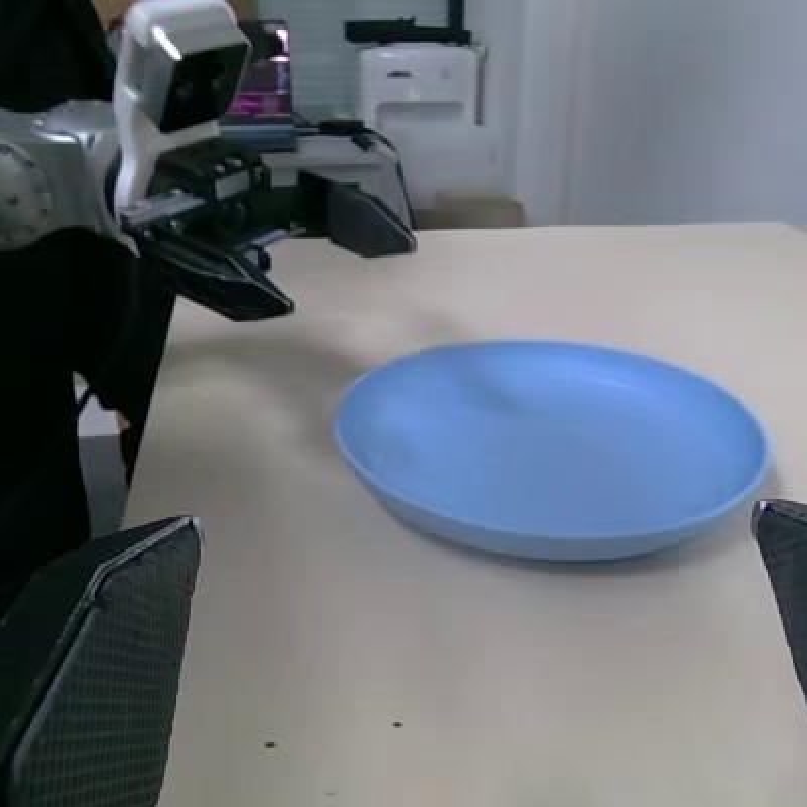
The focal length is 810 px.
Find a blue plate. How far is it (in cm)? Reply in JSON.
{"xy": [526, 449], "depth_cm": 36.9}
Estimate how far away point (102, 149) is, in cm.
36.1
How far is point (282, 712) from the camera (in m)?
0.236
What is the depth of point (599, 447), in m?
0.372
